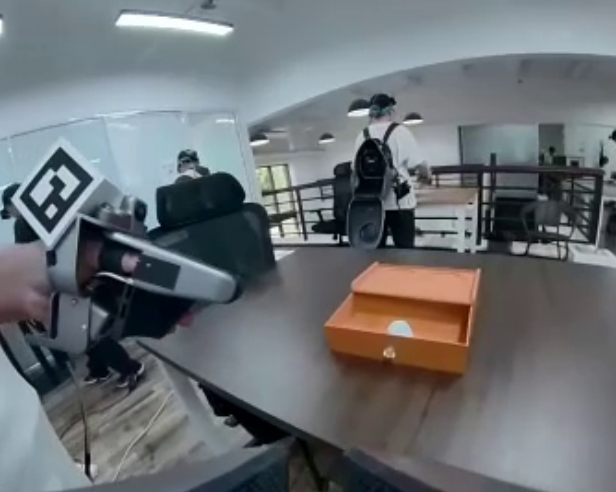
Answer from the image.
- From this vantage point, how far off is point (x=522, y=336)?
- 42.8 cm.
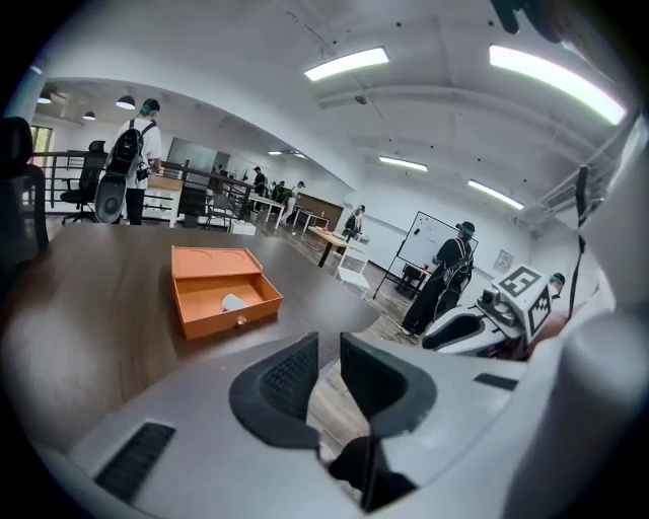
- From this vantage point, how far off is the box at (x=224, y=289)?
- 40.4 cm.
